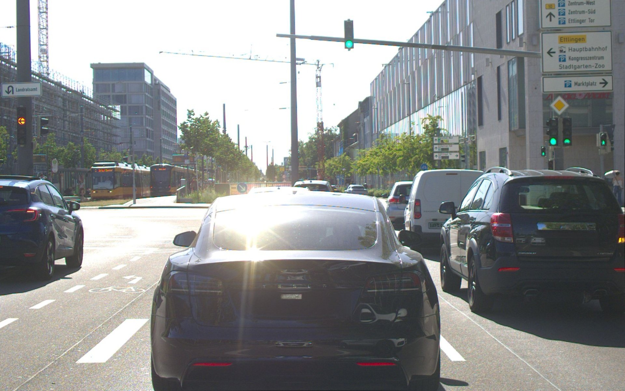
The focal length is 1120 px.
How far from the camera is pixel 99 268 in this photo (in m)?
19.5

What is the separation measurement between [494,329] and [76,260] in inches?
381

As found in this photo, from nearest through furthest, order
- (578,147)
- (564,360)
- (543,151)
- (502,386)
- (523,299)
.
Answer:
1. (502,386)
2. (564,360)
3. (523,299)
4. (543,151)
5. (578,147)

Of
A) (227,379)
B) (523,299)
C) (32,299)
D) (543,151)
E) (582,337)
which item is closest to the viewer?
(227,379)

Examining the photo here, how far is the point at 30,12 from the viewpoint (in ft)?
105

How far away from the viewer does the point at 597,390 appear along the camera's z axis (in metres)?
8.37

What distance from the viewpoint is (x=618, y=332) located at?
38.4 feet

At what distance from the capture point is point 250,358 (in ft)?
21.6

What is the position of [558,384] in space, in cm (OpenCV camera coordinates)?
(191, 147, 856)

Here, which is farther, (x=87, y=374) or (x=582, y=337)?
(x=582, y=337)

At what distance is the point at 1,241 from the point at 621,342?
30.9 ft

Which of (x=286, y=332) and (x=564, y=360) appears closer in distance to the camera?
(x=286, y=332)

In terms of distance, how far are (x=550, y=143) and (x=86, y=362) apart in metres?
59.3

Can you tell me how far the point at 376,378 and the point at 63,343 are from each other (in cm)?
462

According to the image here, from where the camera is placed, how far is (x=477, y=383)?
8.58 m

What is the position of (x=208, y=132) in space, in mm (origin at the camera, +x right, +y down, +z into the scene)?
(-6650, -3850, 72916)

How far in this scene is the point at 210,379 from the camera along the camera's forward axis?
6.69 metres

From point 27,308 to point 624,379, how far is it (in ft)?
24.6

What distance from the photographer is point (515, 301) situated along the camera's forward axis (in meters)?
12.9

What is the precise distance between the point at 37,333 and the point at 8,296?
146 inches

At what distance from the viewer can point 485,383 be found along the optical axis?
8601 millimetres

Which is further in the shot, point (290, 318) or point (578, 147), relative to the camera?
point (578, 147)

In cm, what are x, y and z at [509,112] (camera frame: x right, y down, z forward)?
(1347, -530, 7555)
